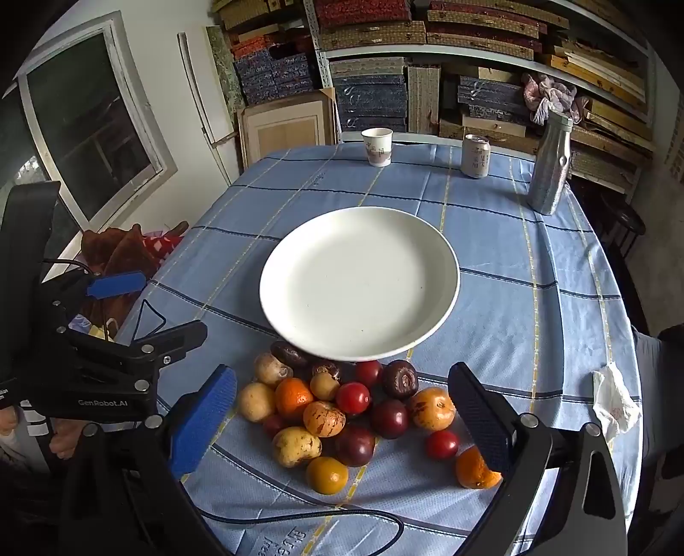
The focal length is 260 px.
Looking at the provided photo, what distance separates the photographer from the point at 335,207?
49.0cm

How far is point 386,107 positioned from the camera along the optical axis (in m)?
1.163

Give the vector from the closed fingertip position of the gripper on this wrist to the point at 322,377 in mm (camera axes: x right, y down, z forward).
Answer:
(-22, 46, 113)

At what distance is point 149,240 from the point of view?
71.0 centimetres

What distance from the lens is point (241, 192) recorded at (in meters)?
0.592

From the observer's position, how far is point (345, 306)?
33.3 centimetres

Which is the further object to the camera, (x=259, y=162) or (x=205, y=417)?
(x=259, y=162)

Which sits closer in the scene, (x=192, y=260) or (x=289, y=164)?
(x=192, y=260)

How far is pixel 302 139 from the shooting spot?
131.1 centimetres

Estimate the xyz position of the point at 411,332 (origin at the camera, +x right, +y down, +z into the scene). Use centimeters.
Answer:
(7.6, 4.6, 28.5)

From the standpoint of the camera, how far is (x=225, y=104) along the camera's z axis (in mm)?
1233

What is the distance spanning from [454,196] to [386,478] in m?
0.486

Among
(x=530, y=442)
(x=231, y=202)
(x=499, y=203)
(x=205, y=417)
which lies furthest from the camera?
(x=231, y=202)

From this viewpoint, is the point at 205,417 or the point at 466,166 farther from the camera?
the point at 466,166

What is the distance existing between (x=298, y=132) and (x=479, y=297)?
1405 mm

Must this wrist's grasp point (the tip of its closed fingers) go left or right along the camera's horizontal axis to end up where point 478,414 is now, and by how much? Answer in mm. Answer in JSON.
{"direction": "right", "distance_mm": 51}

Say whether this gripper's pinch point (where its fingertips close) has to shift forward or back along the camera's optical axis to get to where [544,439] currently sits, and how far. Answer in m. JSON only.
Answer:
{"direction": "back", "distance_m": 0.074}

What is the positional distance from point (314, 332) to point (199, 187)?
1.458m

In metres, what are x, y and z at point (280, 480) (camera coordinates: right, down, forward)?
(-0.062, 0.186, 0.206)

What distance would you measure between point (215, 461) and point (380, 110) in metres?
1.567

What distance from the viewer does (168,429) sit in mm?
63

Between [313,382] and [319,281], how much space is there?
0.521 ft

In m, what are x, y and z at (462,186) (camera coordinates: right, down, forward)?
(0.250, -0.222, 0.485)

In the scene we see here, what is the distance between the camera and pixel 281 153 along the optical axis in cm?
73.0

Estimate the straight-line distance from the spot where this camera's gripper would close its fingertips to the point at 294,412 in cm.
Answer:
13.8

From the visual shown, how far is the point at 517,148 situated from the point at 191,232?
58.79 inches

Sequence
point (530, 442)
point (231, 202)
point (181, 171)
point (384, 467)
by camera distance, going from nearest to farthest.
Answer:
point (530, 442)
point (384, 467)
point (231, 202)
point (181, 171)
